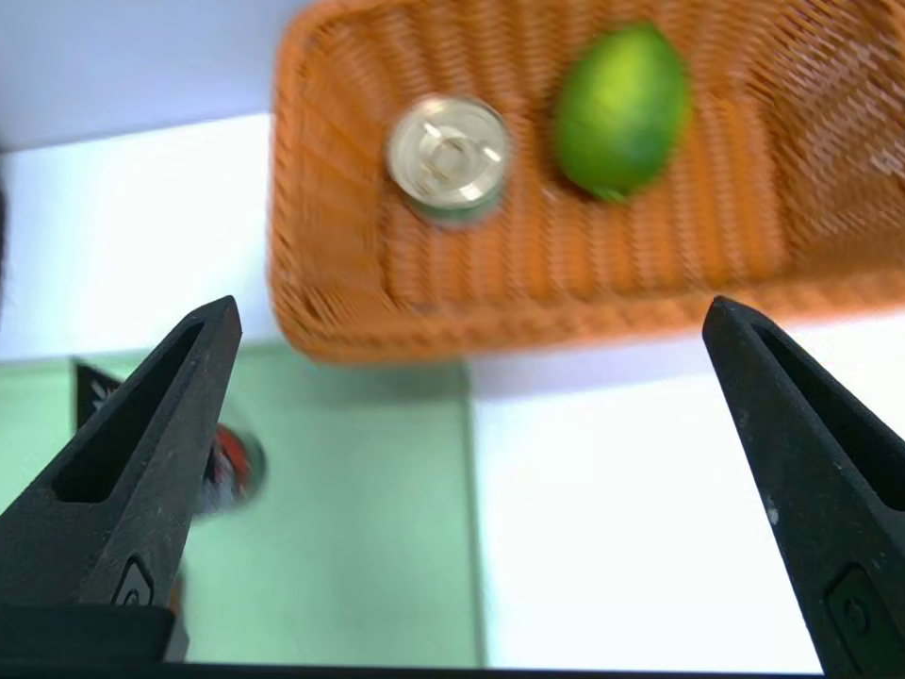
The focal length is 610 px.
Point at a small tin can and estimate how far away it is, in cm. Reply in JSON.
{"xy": [447, 142], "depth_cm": 32.9}
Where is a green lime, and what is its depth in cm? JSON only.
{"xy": [623, 102], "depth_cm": 29.0}
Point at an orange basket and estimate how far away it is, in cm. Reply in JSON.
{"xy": [803, 215], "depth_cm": 31.4}
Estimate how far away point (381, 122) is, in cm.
37.5
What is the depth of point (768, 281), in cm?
31.8
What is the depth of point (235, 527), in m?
0.347
